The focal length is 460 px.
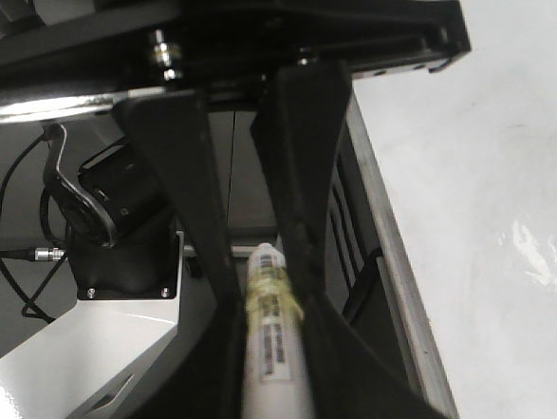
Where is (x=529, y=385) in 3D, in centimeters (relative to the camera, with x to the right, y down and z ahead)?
(16.1, 11.3, 30.4)

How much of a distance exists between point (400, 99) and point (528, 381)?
1.035 ft

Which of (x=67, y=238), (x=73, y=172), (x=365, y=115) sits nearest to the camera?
(x=73, y=172)

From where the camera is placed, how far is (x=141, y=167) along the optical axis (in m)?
0.368

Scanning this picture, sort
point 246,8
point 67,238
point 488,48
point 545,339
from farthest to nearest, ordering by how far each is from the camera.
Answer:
point 488,48 → point 67,238 → point 545,339 → point 246,8

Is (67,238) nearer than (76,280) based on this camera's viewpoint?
Yes

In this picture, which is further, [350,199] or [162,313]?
[350,199]

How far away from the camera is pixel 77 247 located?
0.410m

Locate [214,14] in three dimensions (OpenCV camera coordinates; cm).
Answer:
(-1.5, -4.6, 10.9)

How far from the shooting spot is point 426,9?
0.440 ft

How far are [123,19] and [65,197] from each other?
11.00 inches

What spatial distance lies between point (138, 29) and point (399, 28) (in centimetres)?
7.1

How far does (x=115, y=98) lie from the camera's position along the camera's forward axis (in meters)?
0.126

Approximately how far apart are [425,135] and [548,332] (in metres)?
0.222

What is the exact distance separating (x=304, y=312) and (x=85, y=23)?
0.272 feet

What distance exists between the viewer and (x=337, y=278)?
728 millimetres

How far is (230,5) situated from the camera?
0.108 meters

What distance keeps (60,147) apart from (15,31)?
0.130 meters

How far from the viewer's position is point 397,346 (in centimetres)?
43.4

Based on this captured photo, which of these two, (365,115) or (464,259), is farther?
(365,115)

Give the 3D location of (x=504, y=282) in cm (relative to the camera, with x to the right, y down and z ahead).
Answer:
(16.5, 5.3, 34.5)

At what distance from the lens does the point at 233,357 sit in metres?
0.084

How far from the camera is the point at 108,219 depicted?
0.351 m
